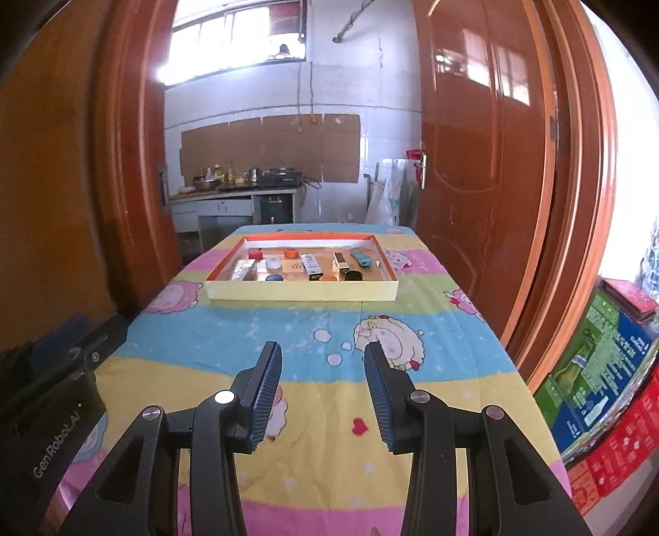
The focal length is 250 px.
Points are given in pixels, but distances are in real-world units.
est. distance point (260, 348) to point (281, 328): 4 cm.
camera-to-point (315, 188) distance: 220 cm.
closer one (point (309, 105), point (260, 348)): Point (260, 348).
point (285, 79)/point (143, 461) farther from lens: Point (285, 79).
point (309, 105) distance from point (153, 132): 205 cm.
point (153, 132) depth from viewpoint: 33 cm.
